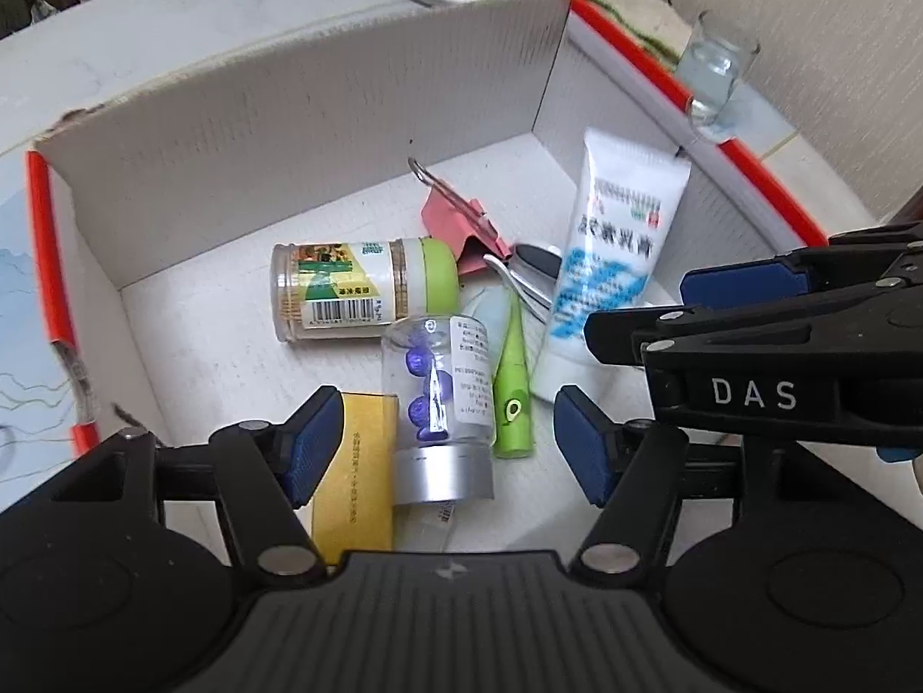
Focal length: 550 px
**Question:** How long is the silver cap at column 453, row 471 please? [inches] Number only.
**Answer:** 1.4

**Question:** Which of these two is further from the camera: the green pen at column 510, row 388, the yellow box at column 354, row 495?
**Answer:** green pen

